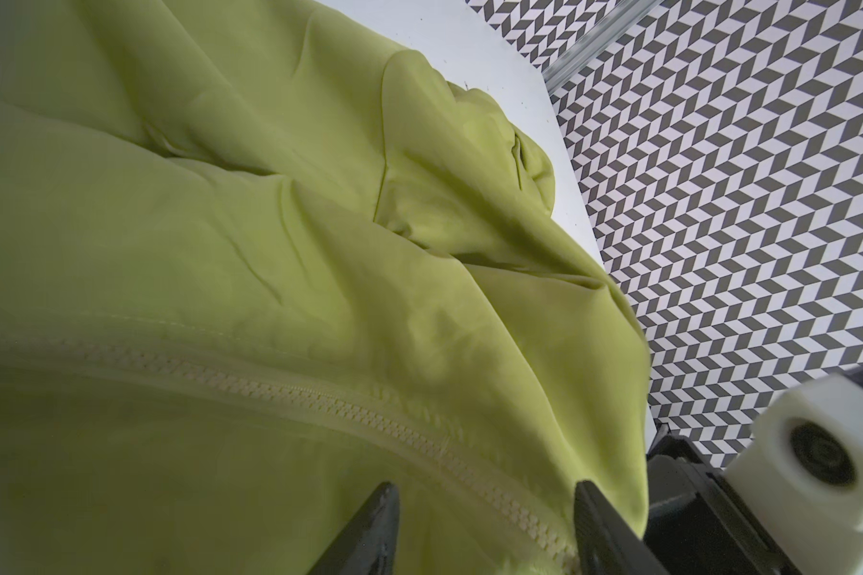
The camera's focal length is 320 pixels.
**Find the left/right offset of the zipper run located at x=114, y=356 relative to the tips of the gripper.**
Left: 11.4 centimeters

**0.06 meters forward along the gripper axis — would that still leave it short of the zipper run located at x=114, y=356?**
No

